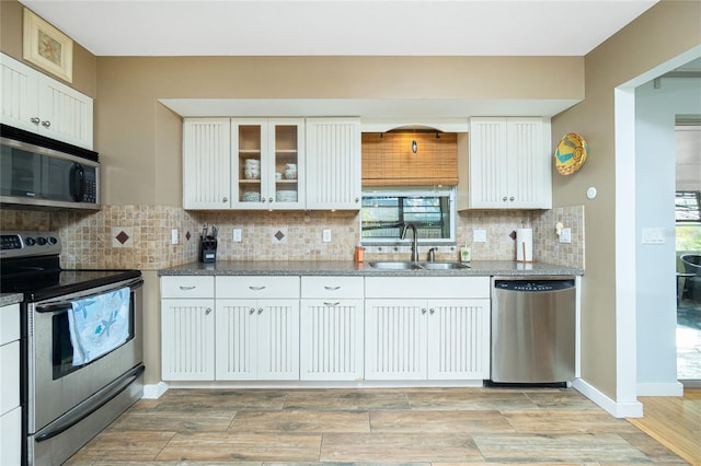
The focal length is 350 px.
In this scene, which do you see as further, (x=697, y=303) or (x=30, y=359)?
(x=697, y=303)

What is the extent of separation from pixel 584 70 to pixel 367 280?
7.28 feet

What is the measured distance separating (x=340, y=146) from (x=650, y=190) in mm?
2367

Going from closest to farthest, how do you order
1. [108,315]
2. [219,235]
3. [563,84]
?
1. [108,315]
2. [563,84]
3. [219,235]

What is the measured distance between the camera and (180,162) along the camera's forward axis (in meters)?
2.89

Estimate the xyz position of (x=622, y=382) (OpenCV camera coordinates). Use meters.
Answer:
(1.78, 0.98, 2.28)

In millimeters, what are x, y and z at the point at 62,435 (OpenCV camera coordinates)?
(-1493, 1055, 1807)

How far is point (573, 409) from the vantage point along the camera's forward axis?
92.4 inches

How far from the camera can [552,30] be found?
2215 mm

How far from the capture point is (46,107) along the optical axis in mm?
2127

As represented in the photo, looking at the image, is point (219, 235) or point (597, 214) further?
point (219, 235)

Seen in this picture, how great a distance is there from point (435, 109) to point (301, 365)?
2.24 meters

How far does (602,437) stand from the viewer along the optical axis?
2049mm

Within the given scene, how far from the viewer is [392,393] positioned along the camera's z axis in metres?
2.57

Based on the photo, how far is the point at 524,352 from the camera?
2.57 m

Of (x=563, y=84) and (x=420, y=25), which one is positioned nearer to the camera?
(x=420, y=25)

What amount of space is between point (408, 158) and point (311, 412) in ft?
7.49

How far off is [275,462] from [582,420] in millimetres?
1912

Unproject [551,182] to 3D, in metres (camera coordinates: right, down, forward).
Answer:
(1.71, -0.43, 2.96)

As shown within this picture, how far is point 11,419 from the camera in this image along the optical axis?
1.59 metres

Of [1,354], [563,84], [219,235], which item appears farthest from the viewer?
[219,235]

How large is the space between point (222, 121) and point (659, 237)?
138 inches

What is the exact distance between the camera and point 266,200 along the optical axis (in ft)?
9.56
